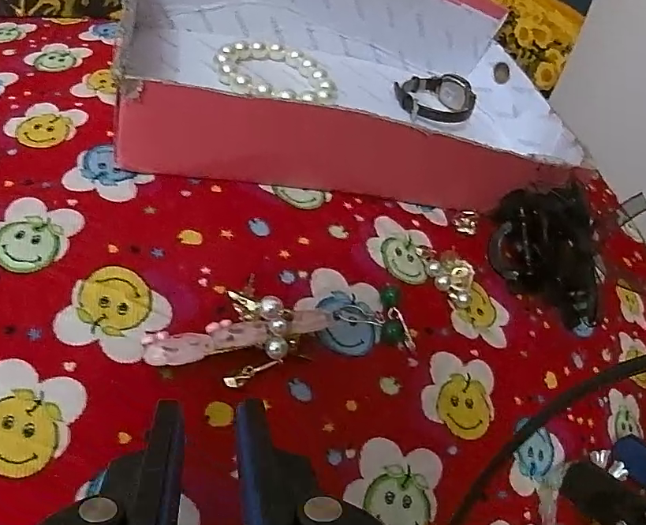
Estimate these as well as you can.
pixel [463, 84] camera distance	33.8 centimeters
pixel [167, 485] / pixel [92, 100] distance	21.4 centimeters
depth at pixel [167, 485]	8.4 centimeters
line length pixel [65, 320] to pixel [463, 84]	31.2 centimeters
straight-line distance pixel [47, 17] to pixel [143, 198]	20.8 centimeters
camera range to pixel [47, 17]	27.9 centimeters
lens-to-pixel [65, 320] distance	14.9 centimeters
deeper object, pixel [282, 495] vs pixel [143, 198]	pixel [143, 198]
